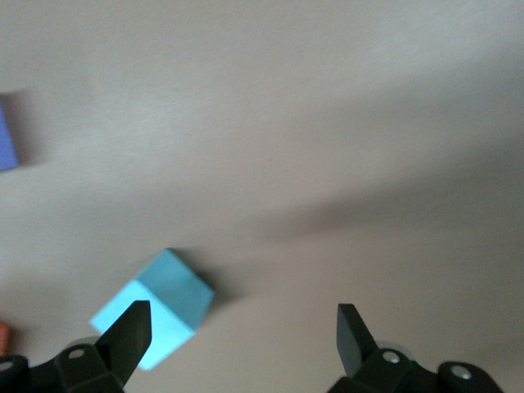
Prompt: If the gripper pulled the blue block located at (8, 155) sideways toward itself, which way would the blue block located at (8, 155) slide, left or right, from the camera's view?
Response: Right.

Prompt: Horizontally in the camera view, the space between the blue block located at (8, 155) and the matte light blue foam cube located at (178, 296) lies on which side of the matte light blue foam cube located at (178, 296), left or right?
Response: Left.

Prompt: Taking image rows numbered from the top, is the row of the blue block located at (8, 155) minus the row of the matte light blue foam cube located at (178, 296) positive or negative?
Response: Negative.

